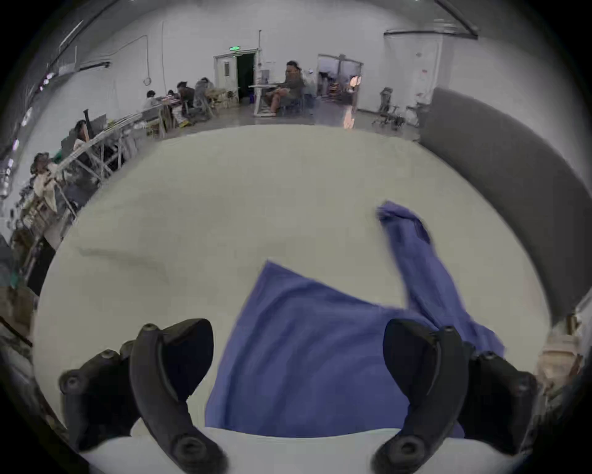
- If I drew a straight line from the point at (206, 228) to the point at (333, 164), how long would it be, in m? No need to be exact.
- About 0.43 metres.
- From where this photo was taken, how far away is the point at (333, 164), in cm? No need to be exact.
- I'd say 54 centimetres.
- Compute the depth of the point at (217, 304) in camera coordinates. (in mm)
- Around 224 millimetres.
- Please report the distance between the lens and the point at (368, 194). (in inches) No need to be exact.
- Its depth is about 17 inches.
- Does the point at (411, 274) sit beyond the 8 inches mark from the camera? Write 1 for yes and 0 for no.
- 1
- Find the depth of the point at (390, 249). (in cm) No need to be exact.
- Around 31 centimetres.
